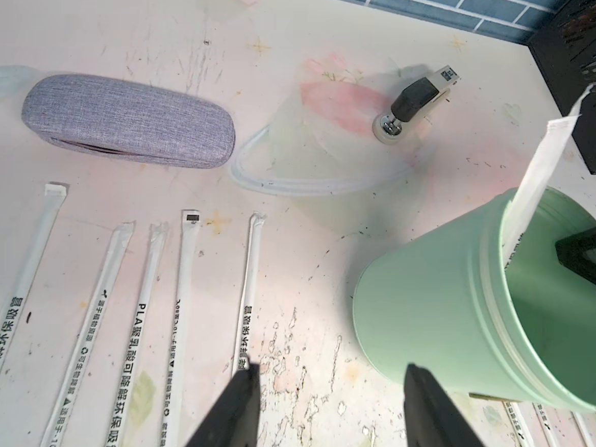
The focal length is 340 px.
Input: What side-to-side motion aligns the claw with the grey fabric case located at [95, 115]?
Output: Left 190 millimeters
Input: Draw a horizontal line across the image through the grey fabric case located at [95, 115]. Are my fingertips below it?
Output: Yes
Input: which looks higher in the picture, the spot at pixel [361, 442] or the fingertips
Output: The fingertips
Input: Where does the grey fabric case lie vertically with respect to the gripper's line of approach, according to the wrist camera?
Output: Up 6 millimeters
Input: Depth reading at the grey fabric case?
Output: 278 millimeters
